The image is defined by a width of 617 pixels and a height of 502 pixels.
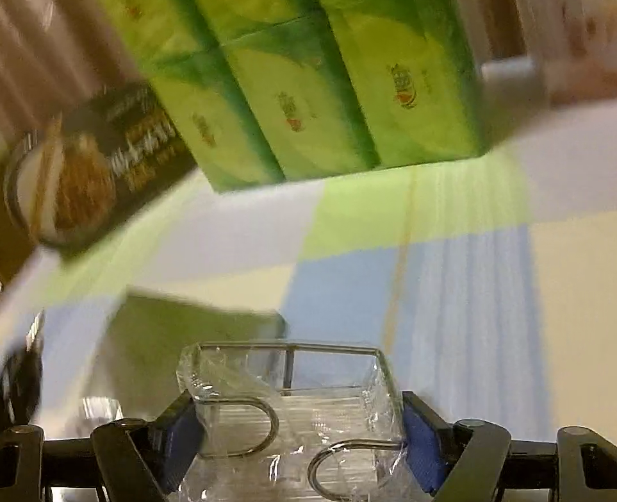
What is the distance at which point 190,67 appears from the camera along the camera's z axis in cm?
35.0

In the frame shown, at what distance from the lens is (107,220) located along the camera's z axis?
0.449m

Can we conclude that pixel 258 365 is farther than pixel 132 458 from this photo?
Yes

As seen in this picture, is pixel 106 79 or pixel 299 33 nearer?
pixel 299 33

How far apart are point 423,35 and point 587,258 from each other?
0.553ft

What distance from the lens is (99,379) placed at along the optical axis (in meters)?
0.183

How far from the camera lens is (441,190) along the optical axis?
0.310 meters

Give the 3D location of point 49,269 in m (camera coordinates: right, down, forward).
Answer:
(-0.275, 0.016, 0.457)

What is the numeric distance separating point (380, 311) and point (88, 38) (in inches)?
57.47

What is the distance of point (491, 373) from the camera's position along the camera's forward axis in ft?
0.629

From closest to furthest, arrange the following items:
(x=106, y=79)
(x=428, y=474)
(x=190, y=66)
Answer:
(x=428, y=474) < (x=190, y=66) < (x=106, y=79)

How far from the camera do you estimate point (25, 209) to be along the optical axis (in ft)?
1.333

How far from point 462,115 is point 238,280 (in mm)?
189

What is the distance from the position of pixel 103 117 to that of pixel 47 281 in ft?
0.578

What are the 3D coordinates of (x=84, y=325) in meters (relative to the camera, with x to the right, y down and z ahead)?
(-0.175, 0.056, 0.344)

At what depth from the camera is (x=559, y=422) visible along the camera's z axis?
161 mm

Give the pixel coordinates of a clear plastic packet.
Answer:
(293,419)

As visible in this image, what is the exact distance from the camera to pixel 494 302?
0.724ft
